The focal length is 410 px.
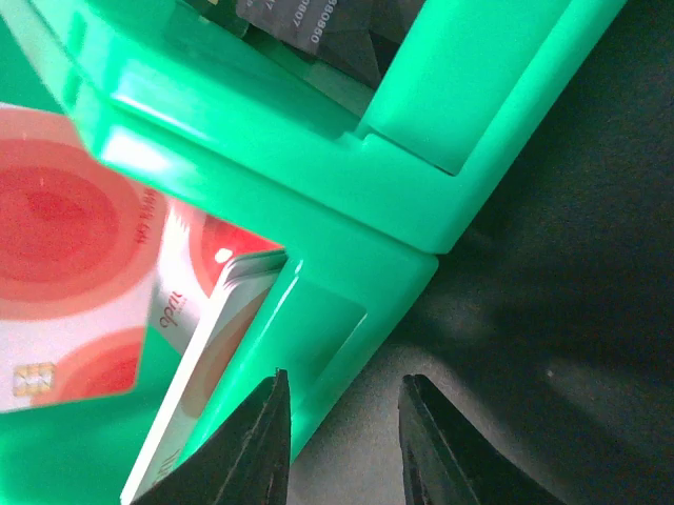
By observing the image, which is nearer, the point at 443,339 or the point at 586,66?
the point at 586,66

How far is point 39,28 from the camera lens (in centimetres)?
7.9

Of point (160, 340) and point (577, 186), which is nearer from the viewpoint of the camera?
point (577, 186)

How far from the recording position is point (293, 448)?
0.106 meters

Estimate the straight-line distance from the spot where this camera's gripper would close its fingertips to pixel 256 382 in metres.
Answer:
0.021

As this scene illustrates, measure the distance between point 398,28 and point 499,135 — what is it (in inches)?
2.07

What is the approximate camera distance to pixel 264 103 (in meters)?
0.068

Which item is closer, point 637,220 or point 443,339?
point 637,220

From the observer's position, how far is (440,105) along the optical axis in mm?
70

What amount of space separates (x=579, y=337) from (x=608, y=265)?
0.017 m

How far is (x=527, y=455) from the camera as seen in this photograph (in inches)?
3.86

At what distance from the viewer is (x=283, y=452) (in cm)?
9.0

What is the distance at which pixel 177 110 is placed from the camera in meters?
0.064

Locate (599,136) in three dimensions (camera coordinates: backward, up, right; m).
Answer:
(-0.089, 0.026, 0.059)

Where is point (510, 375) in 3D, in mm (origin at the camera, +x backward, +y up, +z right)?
(-101, -30, 44)

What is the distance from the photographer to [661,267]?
0.270ft

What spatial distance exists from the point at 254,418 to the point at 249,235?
0.076 meters

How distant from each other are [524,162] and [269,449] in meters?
0.085

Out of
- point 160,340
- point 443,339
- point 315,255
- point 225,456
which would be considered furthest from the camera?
point 160,340

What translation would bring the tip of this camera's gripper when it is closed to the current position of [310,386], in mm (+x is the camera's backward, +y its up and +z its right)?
(-1, 2, -8)

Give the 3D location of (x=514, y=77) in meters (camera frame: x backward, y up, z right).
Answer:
(-0.069, 0.030, 0.031)

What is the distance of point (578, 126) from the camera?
92 millimetres

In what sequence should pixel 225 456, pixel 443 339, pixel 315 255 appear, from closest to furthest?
pixel 225 456 < pixel 315 255 < pixel 443 339

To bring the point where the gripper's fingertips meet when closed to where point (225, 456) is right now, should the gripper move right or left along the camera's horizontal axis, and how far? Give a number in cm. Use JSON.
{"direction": "left", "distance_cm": 1.8}

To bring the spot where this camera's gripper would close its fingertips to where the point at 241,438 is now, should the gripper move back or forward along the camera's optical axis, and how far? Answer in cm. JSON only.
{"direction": "back", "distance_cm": 3.2}

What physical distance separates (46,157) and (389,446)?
0.118 m

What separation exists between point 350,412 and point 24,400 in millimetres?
96
